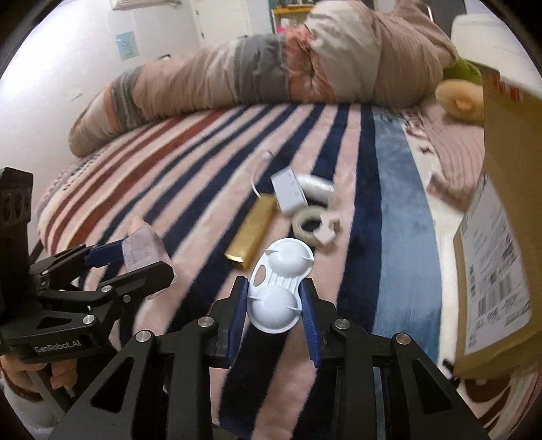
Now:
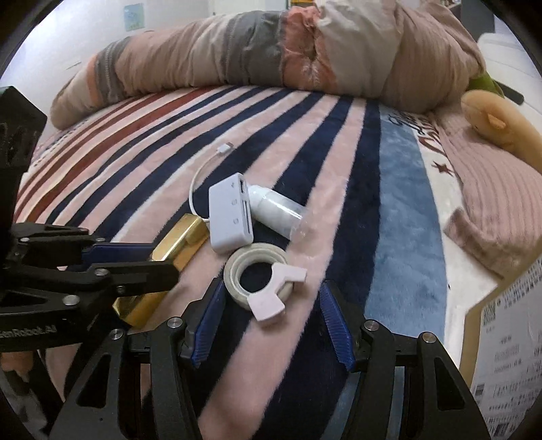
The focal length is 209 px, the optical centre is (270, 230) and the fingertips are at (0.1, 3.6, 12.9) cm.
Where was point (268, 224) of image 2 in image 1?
[313, 196]
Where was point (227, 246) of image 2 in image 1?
[293, 209]
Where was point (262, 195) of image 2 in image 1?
[306, 180]
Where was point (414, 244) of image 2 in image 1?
[406, 199]
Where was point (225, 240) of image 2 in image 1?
[292, 206]
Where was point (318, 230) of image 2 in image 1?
[344, 197]
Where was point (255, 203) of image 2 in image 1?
[303, 184]
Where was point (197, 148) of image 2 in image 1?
[243, 157]
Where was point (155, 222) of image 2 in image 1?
[232, 206]
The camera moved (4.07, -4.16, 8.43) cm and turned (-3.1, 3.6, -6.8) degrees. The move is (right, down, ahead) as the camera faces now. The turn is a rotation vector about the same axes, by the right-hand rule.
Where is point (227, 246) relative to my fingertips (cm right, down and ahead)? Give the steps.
Same point in image 1: (293, 209)
Lens distortion: small
With the camera's turn undone = (293, 209) rotated by (3.1, -3.6, 6.8) degrees = (283, 200)
Shift in x = 283 - 227 = 56 px
Pixels from centre = 283 - 270 = 13 px
Depth = (focal length * move right - pixels from centre * move ahead) / shift = (209 * 4.07 - 13 * 8.43) / 56 = (850.63 - 109.59) / 56 = 741.04 / 56 = 13.2 cm
Right of the camera = (x - centre x) * depth / focal length = (227 - 270) * 13.2 / 209 = -2.7 cm
Down from the camera = (y - centre y) * depth / focal length = (246 - 230) * 13.2 / 209 = 1.0 cm
From the fingertips = (right, down, depth) - fingertips = (-2.7, 1.0, 13.2) - (0.1, 3.6, 12.9) = (-2.8, -2.6, 0.3) cm
Between the fingers? no
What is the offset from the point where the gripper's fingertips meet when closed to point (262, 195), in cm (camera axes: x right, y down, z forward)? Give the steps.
Same point in image 1: (306, 180)
Lens distortion: too large to triangulate
Depth by eye ≈ 14.3 cm
Right of the camera = (x - centre x) * depth / focal length = (262 - 270) * 14.3 / 209 = -0.5 cm
Down from the camera = (y - centre y) * depth / focal length = (195 - 230) * 14.3 / 209 = -2.4 cm
From the fingertips = (right, down, depth) - fingertips = (-0.5, -2.4, 14.3) - (0.1, 3.6, 12.9) = (-0.6, -6.0, 1.4) cm
Between the fingers? no
